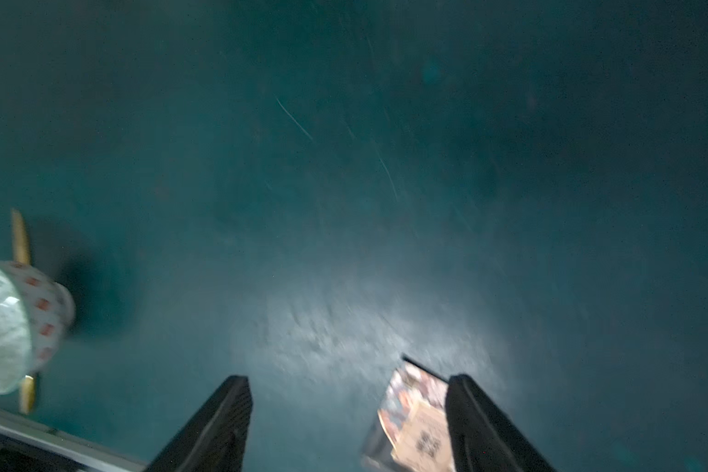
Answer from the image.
sideways and vertical correction to aim the gripper at the lone tan-brown pouch at pixel (414, 428)?
1. right by 5 centimetres, down by 14 centimetres
2. right by 5 centimetres, up by 14 centimetres
3. left by 5 centimetres, down by 14 centimetres
4. left by 5 centimetres, up by 14 centimetres

1

The lone tan-brown pouch at pixel (414, 428): how far in front of the fingers, along the direction the hand points?
1. 6 centimetres
2. 8 centimetres

2

